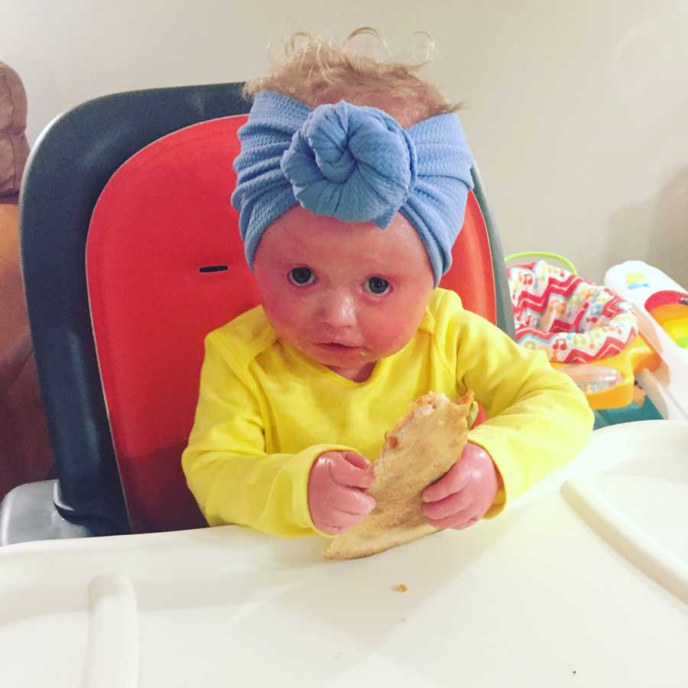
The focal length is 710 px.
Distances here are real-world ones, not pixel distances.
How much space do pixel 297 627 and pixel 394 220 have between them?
1.08ft

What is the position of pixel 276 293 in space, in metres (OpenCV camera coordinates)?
(-0.06, -0.04, 0.59)

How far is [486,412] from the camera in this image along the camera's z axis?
772 millimetres

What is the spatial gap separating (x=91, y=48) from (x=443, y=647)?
1.57 metres

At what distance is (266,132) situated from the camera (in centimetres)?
59

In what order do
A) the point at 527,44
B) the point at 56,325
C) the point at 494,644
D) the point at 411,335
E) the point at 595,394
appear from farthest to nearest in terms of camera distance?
the point at 527,44, the point at 595,394, the point at 56,325, the point at 411,335, the point at 494,644

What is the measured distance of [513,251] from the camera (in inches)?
79.4

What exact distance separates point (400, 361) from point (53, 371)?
37 centimetres

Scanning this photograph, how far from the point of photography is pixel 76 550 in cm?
61

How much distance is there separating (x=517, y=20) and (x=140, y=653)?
162 centimetres

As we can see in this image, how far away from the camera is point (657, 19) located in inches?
68.4

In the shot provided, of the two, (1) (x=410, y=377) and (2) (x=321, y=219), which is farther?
(1) (x=410, y=377)

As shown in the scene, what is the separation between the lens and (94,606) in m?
0.58

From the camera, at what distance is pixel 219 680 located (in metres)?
0.51

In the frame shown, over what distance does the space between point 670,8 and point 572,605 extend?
5.48 feet

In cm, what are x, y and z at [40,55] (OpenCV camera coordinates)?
(-71, -67, 166)

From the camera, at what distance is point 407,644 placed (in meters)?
0.53

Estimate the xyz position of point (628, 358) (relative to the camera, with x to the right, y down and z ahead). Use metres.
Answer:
(0.56, 0.03, 1.41)

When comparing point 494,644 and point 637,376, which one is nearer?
point 494,644

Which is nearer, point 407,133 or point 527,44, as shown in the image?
point 407,133

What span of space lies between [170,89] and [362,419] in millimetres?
431

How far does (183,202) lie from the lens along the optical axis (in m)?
0.79

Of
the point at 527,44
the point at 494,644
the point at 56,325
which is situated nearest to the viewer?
the point at 494,644
